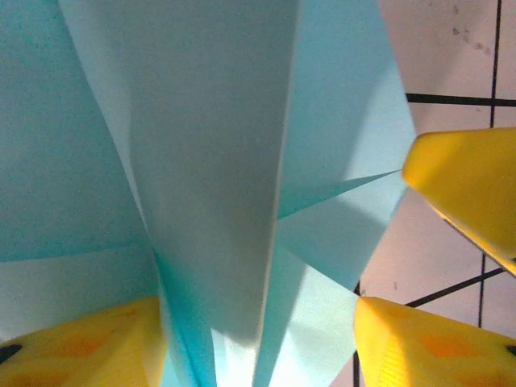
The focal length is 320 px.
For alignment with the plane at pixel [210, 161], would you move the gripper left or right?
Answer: Left.
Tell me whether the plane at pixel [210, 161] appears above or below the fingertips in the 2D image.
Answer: Above.
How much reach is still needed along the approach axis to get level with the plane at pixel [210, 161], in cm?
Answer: 1.9 centimetres.
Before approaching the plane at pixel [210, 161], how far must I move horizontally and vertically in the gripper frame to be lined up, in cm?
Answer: Left: 1.5 centimetres, up: 4.0 centimetres.
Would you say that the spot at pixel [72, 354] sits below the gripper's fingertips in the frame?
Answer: Yes.
